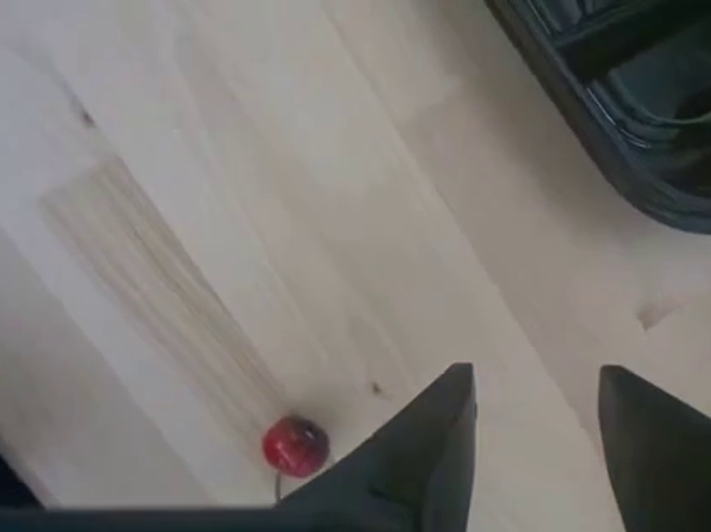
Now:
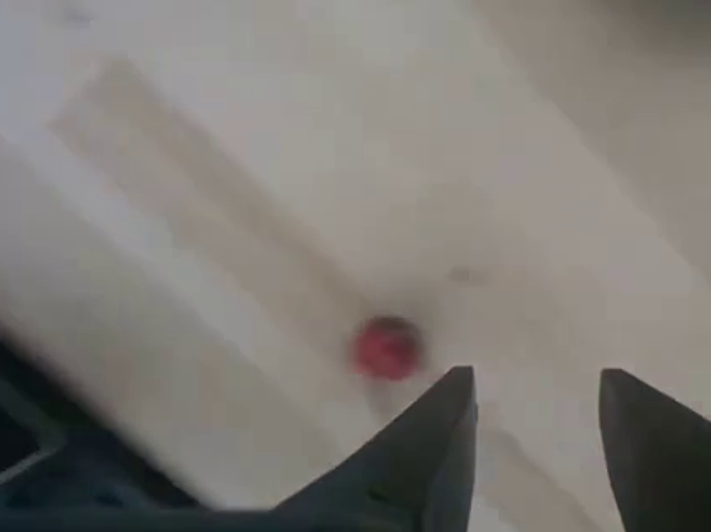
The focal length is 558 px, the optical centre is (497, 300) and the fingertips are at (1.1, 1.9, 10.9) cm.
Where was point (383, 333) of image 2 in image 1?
[295, 432]
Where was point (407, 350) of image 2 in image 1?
[313, 449]
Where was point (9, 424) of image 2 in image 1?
out of view
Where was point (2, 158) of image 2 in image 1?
out of view
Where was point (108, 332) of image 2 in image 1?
[37, 385]
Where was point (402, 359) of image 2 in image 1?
[306, 457]
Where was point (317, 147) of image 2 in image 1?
[269, 260]
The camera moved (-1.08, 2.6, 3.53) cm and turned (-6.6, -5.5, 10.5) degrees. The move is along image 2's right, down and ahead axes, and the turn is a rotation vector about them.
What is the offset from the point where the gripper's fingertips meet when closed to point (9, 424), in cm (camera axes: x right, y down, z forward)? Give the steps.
Match in image 1: out of view, so can't triangulate
Depth by eye: about 17.8 cm
Right of the camera: about -15.8 cm
Down from the camera: about 4.0 cm
From the fingertips = (right, down, depth) - fingertips = (-15.8, 4.0, 17.8) - (1.1, 1.9, 10.9) = (-16.9, 2.1, 6.9) cm
Would closing now pinch that exact spot? no
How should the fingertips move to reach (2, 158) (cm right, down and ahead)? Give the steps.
Match in image 1: out of view, so can't triangulate
Depth by eye: about 17.6 cm
Right of the camera: about -15.8 cm
Down from the camera: about -4.5 cm
From the fingertips = (right, down, depth) - fingertips = (-15.8, -4.5, 17.6) - (1.1, 1.9, 10.9) = (-16.9, -6.4, 6.7) cm
Would closing now pinch that exact spot? no
